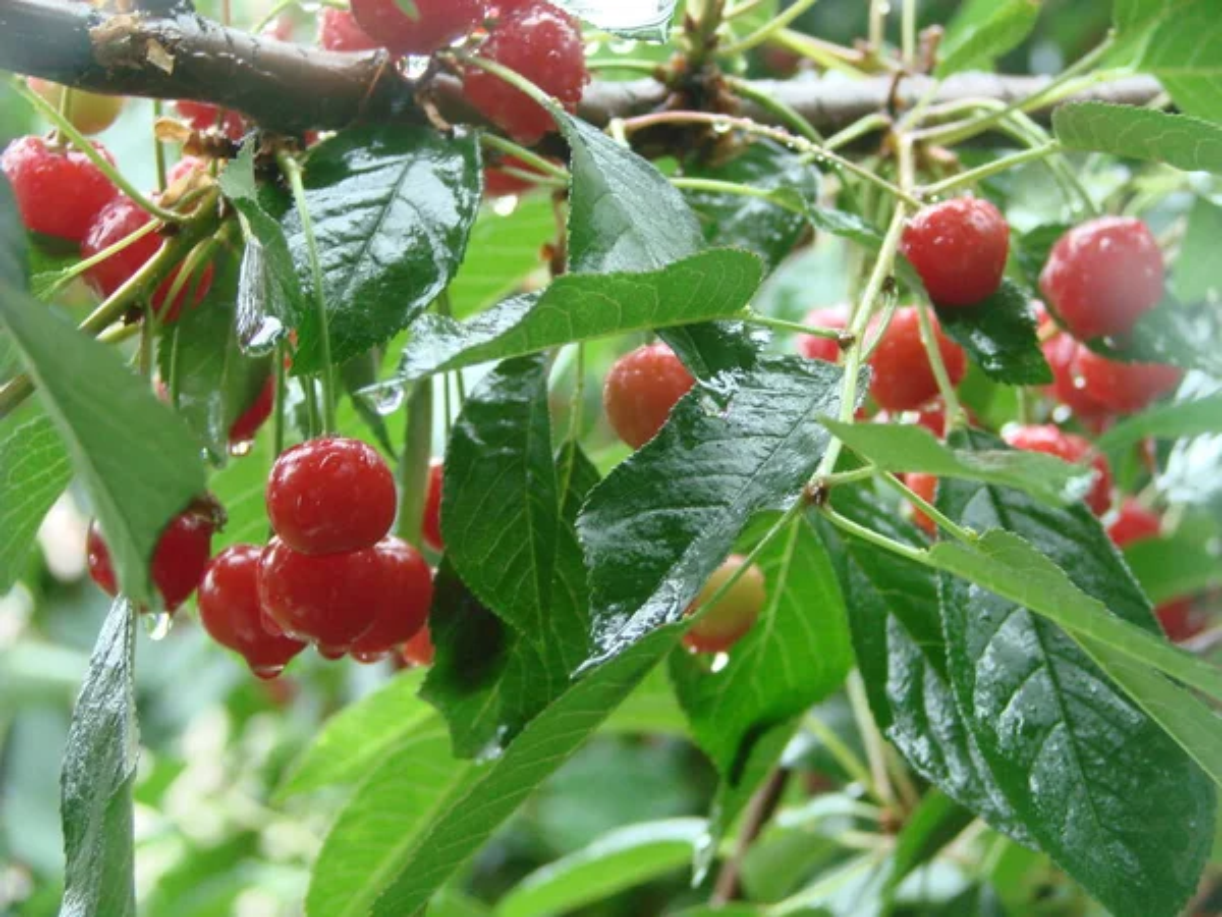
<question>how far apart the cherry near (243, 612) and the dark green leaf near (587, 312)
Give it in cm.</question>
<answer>The real-world distance between the cherry near (243, 612) and the dark green leaf near (587, 312) is approximately 9.9 cm.</answer>
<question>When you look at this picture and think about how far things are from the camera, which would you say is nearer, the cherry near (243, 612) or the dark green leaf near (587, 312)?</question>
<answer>For the cherry near (243, 612) versus the dark green leaf near (587, 312), closer to the camera is the dark green leaf.</answer>
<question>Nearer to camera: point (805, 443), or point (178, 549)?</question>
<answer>Between point (805, 443) and point (178, 549), the lens is nearest to point (805, 443).</answer>
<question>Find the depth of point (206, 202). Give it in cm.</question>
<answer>Measured from the camera, point (206, 202) is 35.6 cm away.</answer>
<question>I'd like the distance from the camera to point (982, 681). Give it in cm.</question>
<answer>The scene depth at point (982, 681) is 35.1 cm.</answer>
